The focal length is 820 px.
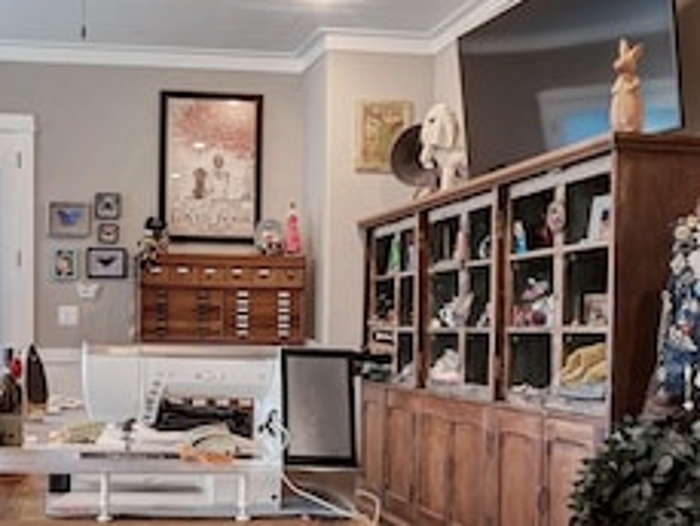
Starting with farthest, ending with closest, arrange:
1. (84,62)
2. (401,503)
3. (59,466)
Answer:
(84,62)
(401,503)
(59,466)

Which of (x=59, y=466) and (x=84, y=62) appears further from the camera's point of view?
(x=84, y=62)

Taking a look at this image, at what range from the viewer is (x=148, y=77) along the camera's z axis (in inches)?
214

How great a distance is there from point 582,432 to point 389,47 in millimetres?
3030

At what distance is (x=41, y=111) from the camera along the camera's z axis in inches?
205

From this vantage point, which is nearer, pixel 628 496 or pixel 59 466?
pixel 59 466

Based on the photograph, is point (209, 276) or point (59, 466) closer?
point (59, 466)

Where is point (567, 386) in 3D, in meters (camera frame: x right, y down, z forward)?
(0.78, 0.49, 3.42)

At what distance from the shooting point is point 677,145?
10.8 feet

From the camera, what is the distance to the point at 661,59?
3416mm

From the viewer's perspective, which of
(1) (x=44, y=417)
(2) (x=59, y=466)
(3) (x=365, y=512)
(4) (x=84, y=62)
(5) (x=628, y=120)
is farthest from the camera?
(4) (x=84, y=62)

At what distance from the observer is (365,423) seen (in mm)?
4966

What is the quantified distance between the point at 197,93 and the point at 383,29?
1.24 m

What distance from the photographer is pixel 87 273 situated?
17.2 ft

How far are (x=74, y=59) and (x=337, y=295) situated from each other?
7.57ft

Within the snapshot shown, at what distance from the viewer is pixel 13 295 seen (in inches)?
199

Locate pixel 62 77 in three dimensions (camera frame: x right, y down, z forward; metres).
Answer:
(-1.91, -1.23, 5.27)

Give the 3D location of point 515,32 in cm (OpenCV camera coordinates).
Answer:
(69, -104, 420)

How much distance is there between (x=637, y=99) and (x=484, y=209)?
0.99 meters

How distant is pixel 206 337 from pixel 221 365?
333 centimetres

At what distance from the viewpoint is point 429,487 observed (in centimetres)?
424

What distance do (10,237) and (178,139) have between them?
4.25 feet

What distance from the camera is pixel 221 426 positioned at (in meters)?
1.82
